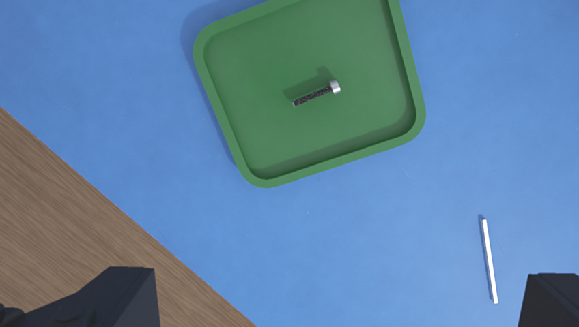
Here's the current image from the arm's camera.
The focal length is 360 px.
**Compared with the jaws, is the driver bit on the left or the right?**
Right, as far as I can tell.

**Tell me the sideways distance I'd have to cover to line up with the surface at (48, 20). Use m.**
Something like 0.193 m left.

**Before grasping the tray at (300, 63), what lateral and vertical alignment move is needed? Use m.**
That's 0.009 m left and 0.058 m up.

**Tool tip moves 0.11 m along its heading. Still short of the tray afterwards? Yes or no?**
yes

